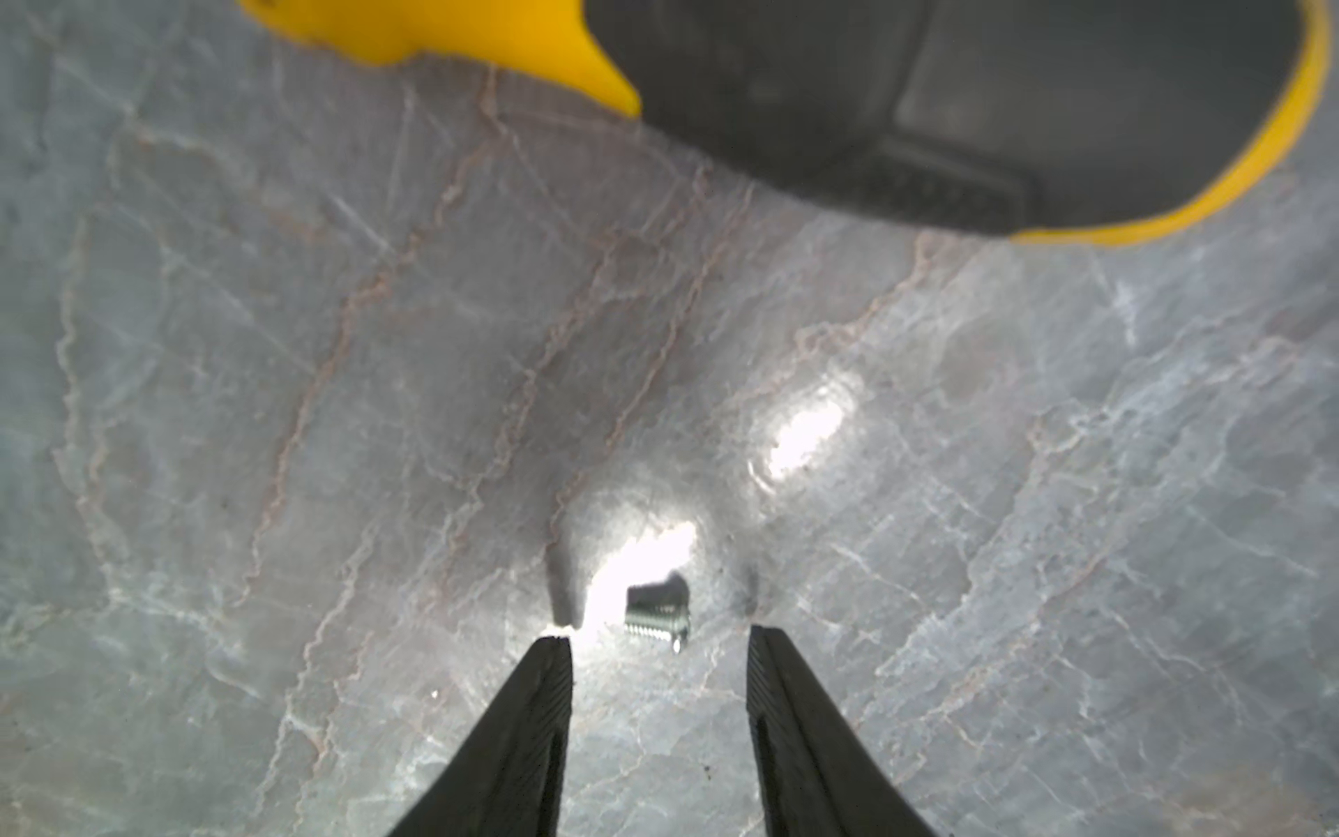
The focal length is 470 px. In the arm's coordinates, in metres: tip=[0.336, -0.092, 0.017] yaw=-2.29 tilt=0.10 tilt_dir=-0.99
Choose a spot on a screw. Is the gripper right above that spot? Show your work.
Screw: at (648, 620)
Going straight down, the gripper lands at: (661, 630)
Error right in the image ≈ -0.003 m
Error up in the image ≈ 0.003 m
Image right, in the arm's axes = (cos(yaw), sin(yaw)) = (cos(-2.29), sin(-2.29)) = (-0.659, -0.752)
Image up, in the arm's axes = (-sin(yaw), cos(yaw)) = (0.752, -0.659)
Move = error right × image right + error up × image up = -0.003 × (-0.659, -0.752) + 0.003 × (0.752, -0.659) = (0.004, 0.000) m
New position = tip + move = (0.336, -0.092) + (0.004, 0.000) = (0.340, -0.092) m
Distance to move = √(0.004² + 0.000²) = 0.004 m
Lined up (within 0.02 m)? 0.004 < 0.02, so yes
